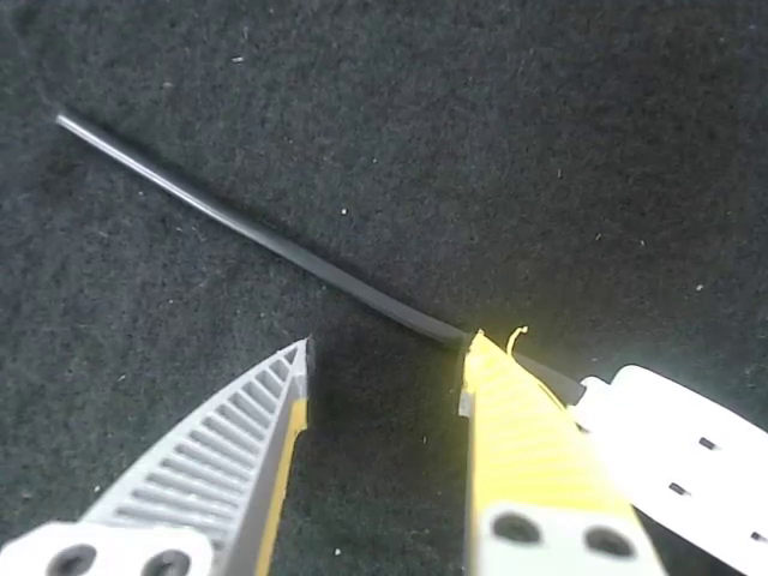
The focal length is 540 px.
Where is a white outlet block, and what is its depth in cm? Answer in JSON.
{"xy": [684, 461], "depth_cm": 11.8}
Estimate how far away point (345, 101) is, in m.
0.123
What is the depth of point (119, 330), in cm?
12.4
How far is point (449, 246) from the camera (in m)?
0.128
